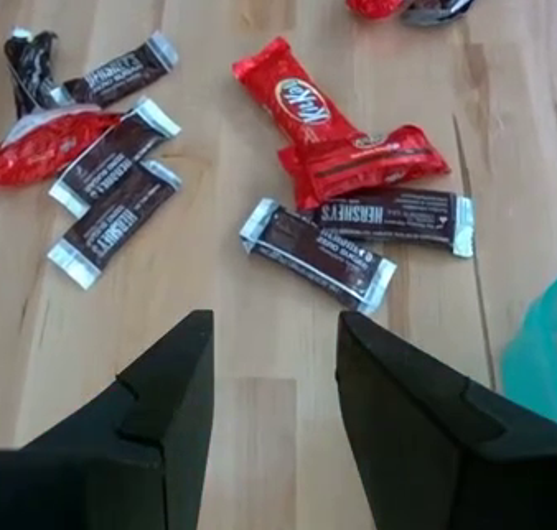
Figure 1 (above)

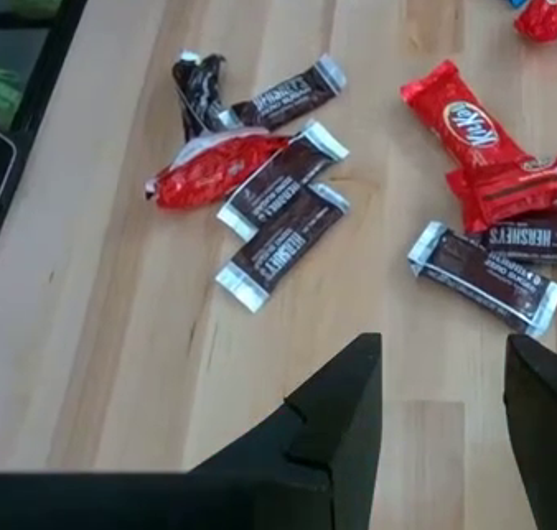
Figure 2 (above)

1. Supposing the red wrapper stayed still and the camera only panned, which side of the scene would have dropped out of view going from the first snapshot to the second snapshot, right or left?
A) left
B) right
B
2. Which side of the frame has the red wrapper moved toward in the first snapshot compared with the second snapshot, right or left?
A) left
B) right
A
